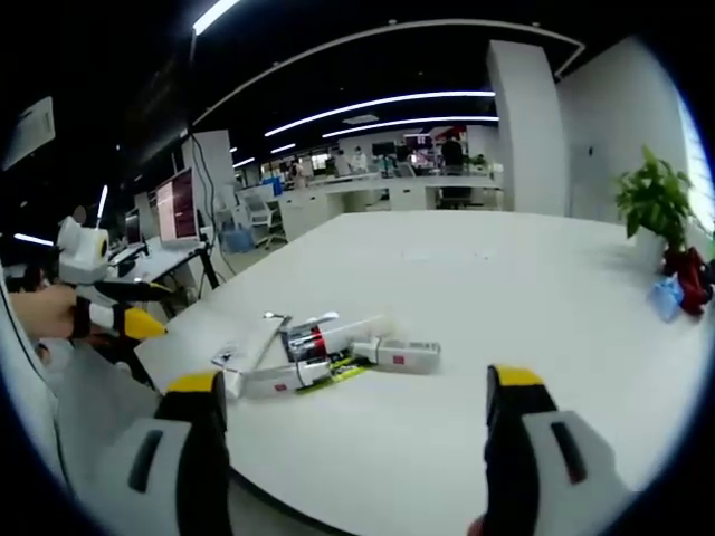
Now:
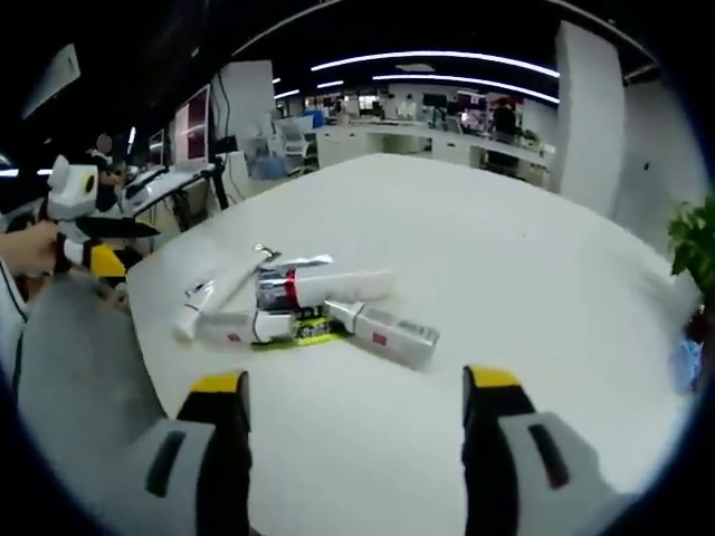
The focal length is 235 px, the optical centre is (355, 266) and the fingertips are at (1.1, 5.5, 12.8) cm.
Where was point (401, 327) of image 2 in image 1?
[412, 347]
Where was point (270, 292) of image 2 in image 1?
[301, 347]
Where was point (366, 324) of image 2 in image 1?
[386, 352]
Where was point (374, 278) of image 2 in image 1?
[381, 320]
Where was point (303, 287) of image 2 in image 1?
[328, 338]
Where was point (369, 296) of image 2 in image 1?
[380, 333]
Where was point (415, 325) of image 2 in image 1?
[421, 343]
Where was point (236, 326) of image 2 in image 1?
[279, 378]
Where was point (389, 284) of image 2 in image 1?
[389, 324]
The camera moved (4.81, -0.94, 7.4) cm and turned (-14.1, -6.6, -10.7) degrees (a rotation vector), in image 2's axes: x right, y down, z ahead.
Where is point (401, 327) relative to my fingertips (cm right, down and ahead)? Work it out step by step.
Match in image 1: (412, 347)
Lens distortion: too large to triangulate
Depth by eye ≈ 21.4 cm
Right of the camera ≈ 4.3 cm
Down from the camera ≈ 5.8 cm
Offset = (right, down, depth) - fingertips = (4.3, 5.8, 21.4) - (1.1, 5.5, 12.8) = (3.2, 0.3, 8.6) cm
Between the fingers? no
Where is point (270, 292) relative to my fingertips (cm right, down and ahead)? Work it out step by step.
Match in image 1: (301, 347)
Lens distortion: small
Without the rotation = (301, 347) rotated by (14.1, 6.6, 10.7) degrees = (323, 277)
Disparity in x = 323 - 270 = 53 px
Pixels from centre = 323 - 355 = -32 px
Depth = (focal length · move right - pixels from centre · move ahead) / disparity = (235 · 4.81 - (-32) · 7.4) / 53 = (1130.35 - (-236.8)) / 53 = 1367.15 / 53 = 25.8 cm
Right of the camera ≈ -9.8 cm
Down from the camera ≈ 2.9 cm
Offset = (right, down, depth) - fingertips = (-9.8, 2.9, 25.8) - (1.1, 5.5, 12.8) = (-10.9, -2.6, 13.0) cm
Between the fingers? no
